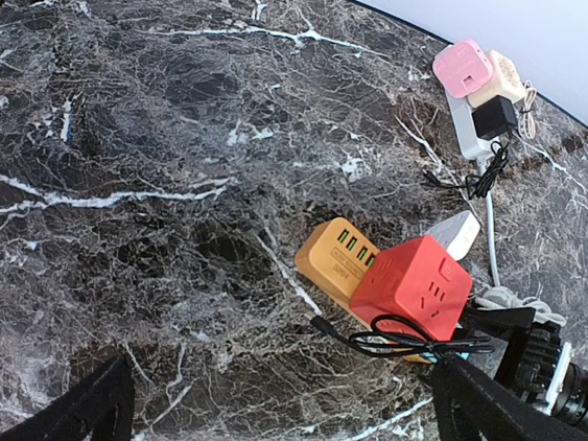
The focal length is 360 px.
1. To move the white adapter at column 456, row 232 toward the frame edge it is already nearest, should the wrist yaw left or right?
left
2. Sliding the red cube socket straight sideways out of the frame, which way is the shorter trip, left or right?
right
